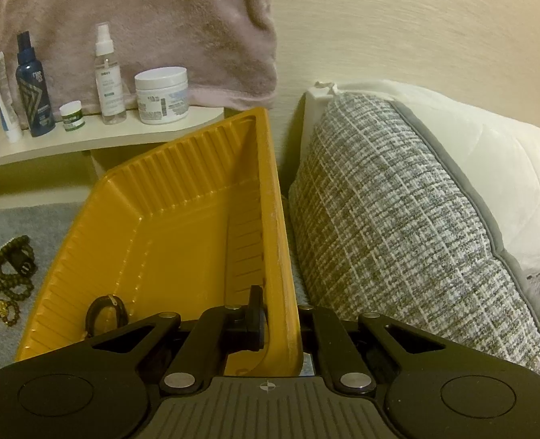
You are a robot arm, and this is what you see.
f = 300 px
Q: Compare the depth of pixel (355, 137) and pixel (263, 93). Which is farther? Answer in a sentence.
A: In this photo, of pixel (355, 137) and pixel (263, 93), the more distant one is pixel (263, 93).
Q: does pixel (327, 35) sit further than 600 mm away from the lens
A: no
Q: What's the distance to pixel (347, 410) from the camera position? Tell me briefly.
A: Pixel (347, 410) lies at roughly 45 mm from the camera.
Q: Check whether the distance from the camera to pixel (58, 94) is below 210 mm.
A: no
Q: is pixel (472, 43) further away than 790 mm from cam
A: no
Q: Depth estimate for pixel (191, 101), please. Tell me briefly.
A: By my estimate, pixel (191, 101) is 343 mm from the camera.
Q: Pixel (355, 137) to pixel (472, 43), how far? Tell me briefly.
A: As the crow flies, pixel (355, 137) to pixel (472, 43) is 378 mm.
